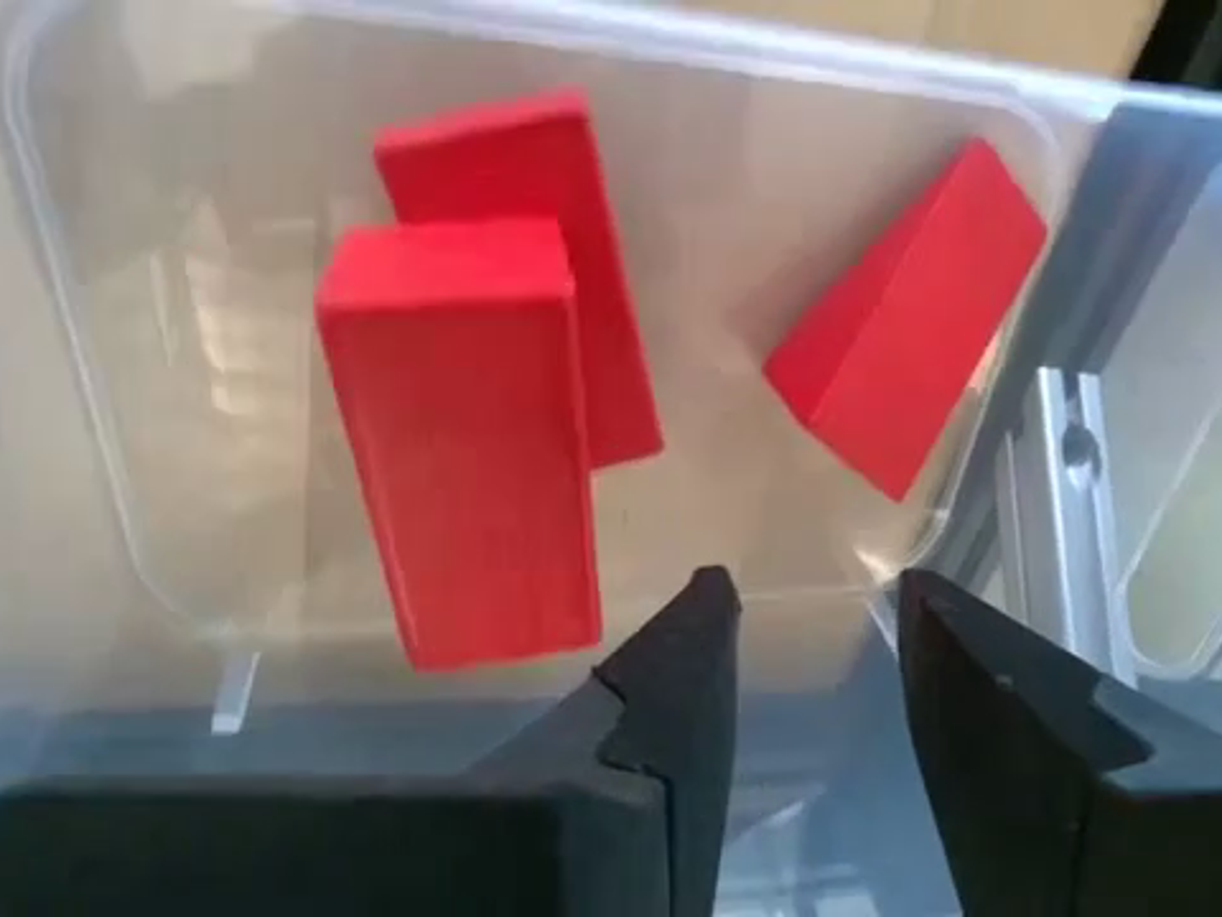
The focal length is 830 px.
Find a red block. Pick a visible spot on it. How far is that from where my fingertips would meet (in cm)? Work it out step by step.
Where the fingertips would meet: pixel (804, 612), depth ≈ 11.0 cm
Red block: pixel (446, 296), depth ≈ 9.6 cm
Forward = object depth − fingertip depth = 9.6 − 11.0 = -1.4 cm
Right of the fingertips ≈ -4.3 cm
Down from the fingertips ≈ -3.9 cm
Total distance = √(forward² + right² + down²) = √((-1.4)² + (-4.3)² + (-3.9)²) = 6.0 cm
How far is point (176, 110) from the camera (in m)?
0.120
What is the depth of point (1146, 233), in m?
0.172
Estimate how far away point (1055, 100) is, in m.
0.152
